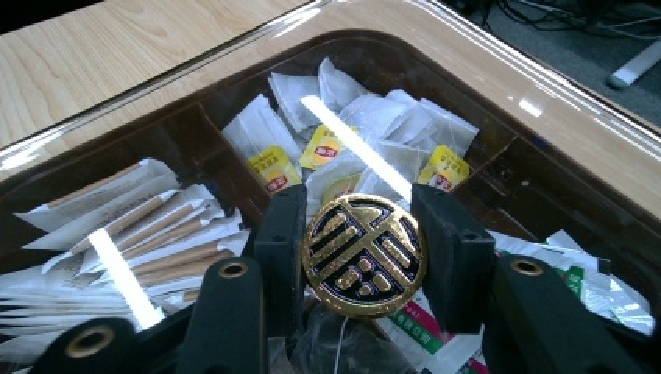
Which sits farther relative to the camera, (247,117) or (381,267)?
(247,117)

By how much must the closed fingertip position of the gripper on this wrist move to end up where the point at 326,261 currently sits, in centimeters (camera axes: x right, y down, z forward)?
(-1.0, 1.2, -2.9)

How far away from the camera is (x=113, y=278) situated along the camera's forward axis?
149 mm

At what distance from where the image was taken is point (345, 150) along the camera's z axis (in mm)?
176

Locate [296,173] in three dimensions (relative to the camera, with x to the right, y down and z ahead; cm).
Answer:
(-1.8, -0.7, 18.9)

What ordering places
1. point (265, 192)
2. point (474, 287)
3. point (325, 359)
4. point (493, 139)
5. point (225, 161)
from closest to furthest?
point (474, 287) < point (325, 359) < point (265, 192) < point (493, 139) < point (225, 161)

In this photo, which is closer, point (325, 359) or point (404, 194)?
point (325, 359)

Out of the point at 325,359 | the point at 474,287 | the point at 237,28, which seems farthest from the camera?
the point at 237,28

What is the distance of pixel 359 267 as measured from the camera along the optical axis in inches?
3.22

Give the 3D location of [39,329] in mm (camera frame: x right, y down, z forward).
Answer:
(-111, 55, 129)

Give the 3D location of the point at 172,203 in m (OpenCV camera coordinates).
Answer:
(-0.081, 0.009, 0.174)

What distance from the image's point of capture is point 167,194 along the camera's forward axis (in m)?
0.172

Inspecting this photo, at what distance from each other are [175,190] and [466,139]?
16.6 cm

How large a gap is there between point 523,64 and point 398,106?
18.9 centimetres

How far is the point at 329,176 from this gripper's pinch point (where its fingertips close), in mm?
58

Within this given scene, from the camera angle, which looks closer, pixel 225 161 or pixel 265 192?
pixel 265 192

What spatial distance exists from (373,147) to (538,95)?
0.196m

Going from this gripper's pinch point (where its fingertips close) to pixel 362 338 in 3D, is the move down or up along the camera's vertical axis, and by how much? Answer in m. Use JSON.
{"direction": "down", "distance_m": 0.051}

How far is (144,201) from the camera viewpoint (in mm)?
170

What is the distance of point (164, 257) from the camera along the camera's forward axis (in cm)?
15.5

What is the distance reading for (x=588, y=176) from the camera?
0.163 meters

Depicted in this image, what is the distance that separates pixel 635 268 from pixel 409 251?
0.155 meters

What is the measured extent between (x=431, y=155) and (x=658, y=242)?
0.110 meters

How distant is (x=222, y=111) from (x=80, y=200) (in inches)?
3.38

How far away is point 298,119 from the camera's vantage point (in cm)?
19.9

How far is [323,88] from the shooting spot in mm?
215

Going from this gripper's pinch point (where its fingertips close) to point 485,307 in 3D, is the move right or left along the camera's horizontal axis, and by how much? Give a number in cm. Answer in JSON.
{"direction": "right", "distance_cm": 2.5}
